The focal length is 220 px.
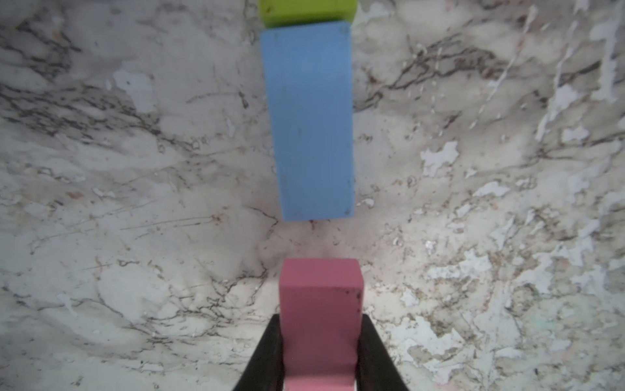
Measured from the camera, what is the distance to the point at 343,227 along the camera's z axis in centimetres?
10.5

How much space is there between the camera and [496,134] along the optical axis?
9.1 cm

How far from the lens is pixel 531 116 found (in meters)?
0.09

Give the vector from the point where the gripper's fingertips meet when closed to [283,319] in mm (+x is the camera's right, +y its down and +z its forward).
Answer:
(-10, -16, -28)

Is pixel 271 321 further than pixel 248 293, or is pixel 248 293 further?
pixel 248 293

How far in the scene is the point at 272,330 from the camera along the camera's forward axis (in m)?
0.08

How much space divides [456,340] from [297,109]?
145mm

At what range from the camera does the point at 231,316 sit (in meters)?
0.12

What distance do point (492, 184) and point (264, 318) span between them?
13.0cm

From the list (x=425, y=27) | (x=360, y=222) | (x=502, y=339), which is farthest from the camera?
(x=502, y=339)

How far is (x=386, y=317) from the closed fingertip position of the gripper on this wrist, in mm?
49

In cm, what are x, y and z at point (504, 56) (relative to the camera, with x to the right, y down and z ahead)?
(7.1, -5.0, 8.2)

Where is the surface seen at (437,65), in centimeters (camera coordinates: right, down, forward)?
(4.6, -4.8, 8.4)

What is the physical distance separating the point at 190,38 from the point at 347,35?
0.06 meters

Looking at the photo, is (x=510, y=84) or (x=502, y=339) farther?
(x=502, y=339)

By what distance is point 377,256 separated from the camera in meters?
0.11

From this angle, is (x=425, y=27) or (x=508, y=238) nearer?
(x=425, y=27)

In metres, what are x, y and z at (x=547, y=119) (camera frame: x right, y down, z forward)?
(0.094, -0.031, 0.088)

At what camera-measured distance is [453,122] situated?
0.294 feet

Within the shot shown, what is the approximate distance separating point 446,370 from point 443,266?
0.07 meters

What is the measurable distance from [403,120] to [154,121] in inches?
4.09

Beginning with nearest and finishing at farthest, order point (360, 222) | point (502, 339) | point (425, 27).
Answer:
point (425, 27) → point (360, 222) → point (502, 339)

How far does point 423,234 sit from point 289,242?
2.54 inches

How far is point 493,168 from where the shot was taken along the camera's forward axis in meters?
0.10

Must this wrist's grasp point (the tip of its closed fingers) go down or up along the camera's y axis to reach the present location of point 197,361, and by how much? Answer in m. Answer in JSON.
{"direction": "down", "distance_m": 0.043}

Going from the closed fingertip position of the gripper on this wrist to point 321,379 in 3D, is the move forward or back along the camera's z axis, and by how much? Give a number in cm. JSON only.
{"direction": "back", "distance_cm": 1.9}

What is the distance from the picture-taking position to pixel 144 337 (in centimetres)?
13.0
